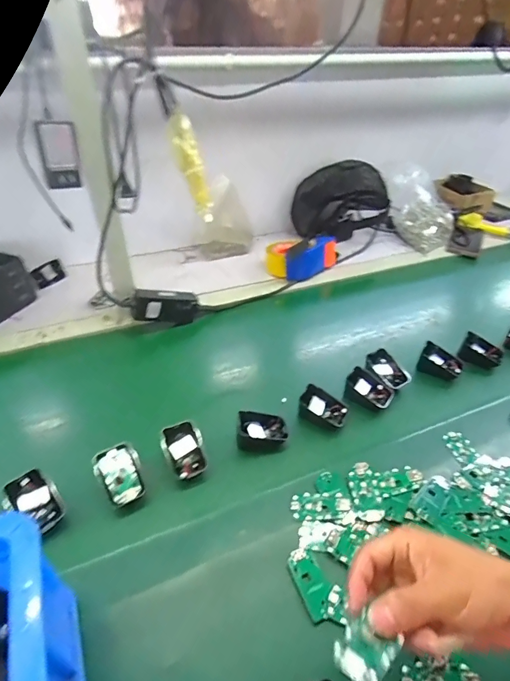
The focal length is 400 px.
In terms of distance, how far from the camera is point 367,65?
1.105 m

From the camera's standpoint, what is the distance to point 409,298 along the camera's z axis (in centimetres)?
121.7

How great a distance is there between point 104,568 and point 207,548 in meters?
0.103

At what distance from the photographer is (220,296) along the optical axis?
809mm

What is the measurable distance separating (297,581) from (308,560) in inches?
0.95

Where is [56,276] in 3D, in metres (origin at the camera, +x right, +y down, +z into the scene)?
(-0.436, -0.140, 0.870)

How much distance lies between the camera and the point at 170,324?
0.729m

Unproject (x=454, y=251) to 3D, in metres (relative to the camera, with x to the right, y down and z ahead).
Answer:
(0.506, -0.226, 1.001)

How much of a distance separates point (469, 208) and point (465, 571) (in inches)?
44.41

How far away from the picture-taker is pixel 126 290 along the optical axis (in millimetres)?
684

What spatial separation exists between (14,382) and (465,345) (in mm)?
775

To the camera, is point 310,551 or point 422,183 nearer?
point 310,551

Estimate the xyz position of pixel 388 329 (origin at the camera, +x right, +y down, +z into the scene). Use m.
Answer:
(0.459, -0.036, 1.356)

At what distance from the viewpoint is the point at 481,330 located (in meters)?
1.250

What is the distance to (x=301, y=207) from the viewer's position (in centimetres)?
104.7

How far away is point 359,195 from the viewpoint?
1025 mm

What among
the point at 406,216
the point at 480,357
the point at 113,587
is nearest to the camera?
the point at 113,587

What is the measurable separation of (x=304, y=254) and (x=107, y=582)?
68.3cm

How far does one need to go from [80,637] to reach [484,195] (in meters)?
1.344

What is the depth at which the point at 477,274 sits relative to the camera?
1067mm

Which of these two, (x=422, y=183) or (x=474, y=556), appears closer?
(x=474, y=556)

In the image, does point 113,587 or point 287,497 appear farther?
point 287,497

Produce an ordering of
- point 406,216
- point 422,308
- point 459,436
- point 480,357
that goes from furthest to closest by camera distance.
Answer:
point 422,308 → point 406,216 → point 480,357 → point 459,436
